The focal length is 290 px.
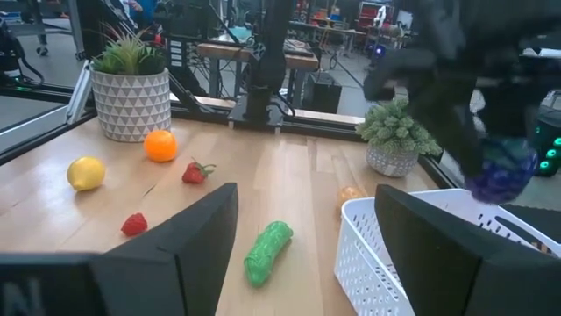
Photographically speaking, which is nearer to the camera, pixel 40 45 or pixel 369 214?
pixel 369 214

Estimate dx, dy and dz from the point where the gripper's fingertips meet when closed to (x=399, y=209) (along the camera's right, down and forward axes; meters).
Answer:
(0.027, -0.002, -0.020)

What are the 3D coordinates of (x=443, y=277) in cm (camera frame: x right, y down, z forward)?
(4.0, 3.0, 6.9)

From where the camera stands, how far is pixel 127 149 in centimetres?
50.8

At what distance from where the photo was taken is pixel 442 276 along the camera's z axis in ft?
0.229

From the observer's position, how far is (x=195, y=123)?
25.81 inches

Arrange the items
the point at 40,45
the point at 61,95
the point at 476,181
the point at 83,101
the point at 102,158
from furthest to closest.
the point at 40,45 → the point at 61,95 → the point at 83,101 → the point at 102,158 → the point at 476,181

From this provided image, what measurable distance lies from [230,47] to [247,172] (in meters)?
1.581

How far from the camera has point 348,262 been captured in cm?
27.6

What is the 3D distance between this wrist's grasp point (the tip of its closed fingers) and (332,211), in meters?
0.324

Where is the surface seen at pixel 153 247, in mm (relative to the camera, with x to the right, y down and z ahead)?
(-27, 20, 61)

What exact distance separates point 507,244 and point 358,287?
0.226m

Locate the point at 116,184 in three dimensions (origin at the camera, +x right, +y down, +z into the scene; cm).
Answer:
(-23.7, 4.1, 41.1)

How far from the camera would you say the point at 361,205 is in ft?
0.990

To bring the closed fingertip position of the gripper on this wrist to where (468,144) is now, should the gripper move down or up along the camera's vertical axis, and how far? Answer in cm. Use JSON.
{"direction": "up", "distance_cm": 2.8}

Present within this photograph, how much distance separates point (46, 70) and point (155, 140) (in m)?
3.699

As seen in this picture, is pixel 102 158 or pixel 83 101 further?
pixel 83 101

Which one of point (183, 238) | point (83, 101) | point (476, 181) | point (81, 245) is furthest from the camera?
point (83, 101)

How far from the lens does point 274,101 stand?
27.89 inches

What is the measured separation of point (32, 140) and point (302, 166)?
0.477m

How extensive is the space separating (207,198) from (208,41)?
2.067 meters

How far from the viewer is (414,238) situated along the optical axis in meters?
0.081

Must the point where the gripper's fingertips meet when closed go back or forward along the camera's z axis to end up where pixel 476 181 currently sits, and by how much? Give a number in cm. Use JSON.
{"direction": "forward", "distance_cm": 11.5}

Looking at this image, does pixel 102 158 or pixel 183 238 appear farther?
pixel 102 158

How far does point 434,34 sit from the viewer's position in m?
0.246

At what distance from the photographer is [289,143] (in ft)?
2.031

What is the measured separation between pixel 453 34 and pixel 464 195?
0.200m
